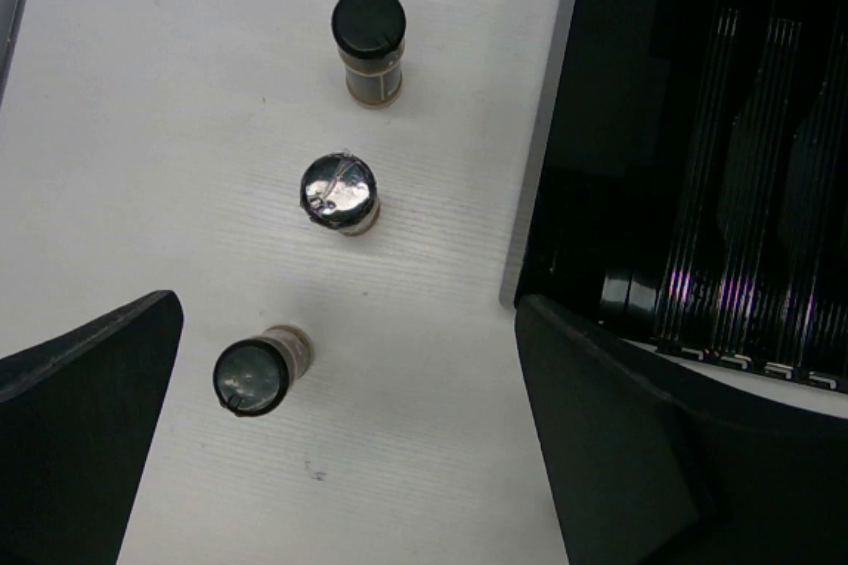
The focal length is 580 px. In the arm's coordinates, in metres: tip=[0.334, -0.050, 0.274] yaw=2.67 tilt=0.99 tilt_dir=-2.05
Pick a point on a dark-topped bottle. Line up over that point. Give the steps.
Dark-topped bottle: at (257, 374)
Where the gripper would land: (362, 302)
Offset right in the image ≈ -0.052 m
Offset up in the image ≈ -0.038 m
Image right, in the arm's axes = (cos(yaw), sin(yaw)) = (cos(2.67), sin(2.67)) = (-0.891, 0.454)
Image up, in the arm's axes = (-sin(yaw), cos(yaw)) = (-0.454, -0.891)
Move = offset right · image right + offset up · image up = -0.052 · (-0.891, 0.454) + (-0.038) · (-0.454, -0.891) = (0.064, 0.010) m
Target = tip + move = (0.334, -0.050) + (0.064, 0.010) = (0.398, -0.040) m
Length of the move = √(0.064² + 0.010²) = 0.065 m
Lined up to begin with (within 0.02 m)? 0.065 ≥ 0.02, so no
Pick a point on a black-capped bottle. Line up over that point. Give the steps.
Black-capped bottle: at (370, 46)
Where the gripper would land: (362, 302)
Offset right in the image ≈ 0.005 m
Offset up in the image ≈ 0.137 m
Image right, in the arm's axes = (cos(yaw), sin(yaw)) = (cos(2.67), sin(2.67)) = (-0.891, 0.454)
Image up, in the arm's axes = (-sin(yaw), cos(yaw)) = (-0.454, -0.891)
Move = offset right · image right + offset up · image up = 0.005 · (-0.891, 0.454) + 0.137 · (-0.454, -0.891) = (-0.067, -0.120) m
Target = tip + move = (0.334, -0.050) + (-0.067, -0.120) = (0.267, -0.170) m
Length of the move = √((-0.067)² + (-0.120)²) = 0.137 m
Lined up to begin with (within 0.02 m)? 0.137 ≥ 0.02, so no
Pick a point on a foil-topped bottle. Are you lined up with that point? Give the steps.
Foil-topped bottle: at (342, 195)
Where the gripper would land: (362, 302)
Offset right in the image ≈ -0.009 m
Offset up in the image ≈ 0.056 m
Image right, in the arm's axes = (cos(yaw), sin(yaw)) = (cos(2.67), sin(2.67)) = (-0.891, 0.454)
Image up, in the arm's axes = (-sin(yaw), cos(yaw)) = (-0.454, -0.891)
Move = offset right · image right + offset up · image up = -0.009 · (-0.891, 0.454) + 0.056 · (-0.454, -0.891) = (-0.017, -0.054) m
Target = tip + move = (0.334, -0.050) + (-0.017, -0.054) = (0.317, -0.104) m
Length of the move = √((-0.017)² + (-0.054)²) = 0.057 m
Lined up (within 0.02 m)? 0.057 ≥ 0.02, so no
